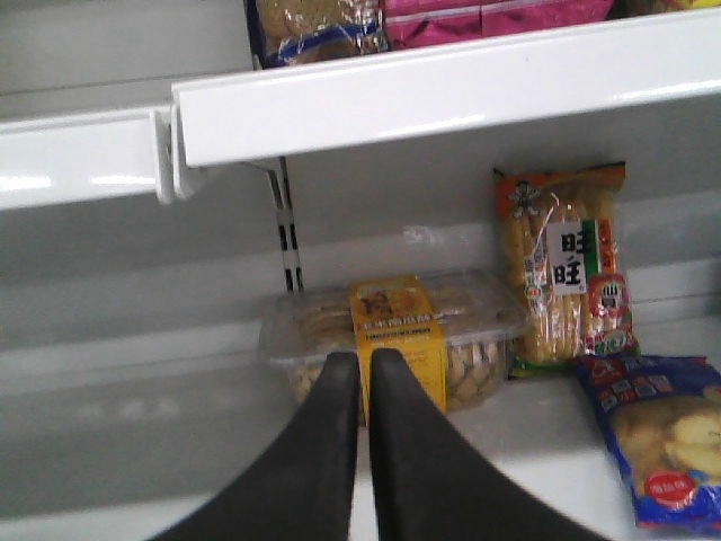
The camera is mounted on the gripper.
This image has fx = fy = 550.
With this view, which vertical direction should the gripper go to line up with the blue snack bag located at (665, 433)?
=> Down.
From the camera's view, does the yellow label located at (394, 327) sit to the right or to the left of the blue snack bag located at (665, 433)?
=> Left.
On the screen, to get to the yellow label located at (394, 327), which vertical direction does the blue snack bag located at (665, 433) need to take?
=> Up.
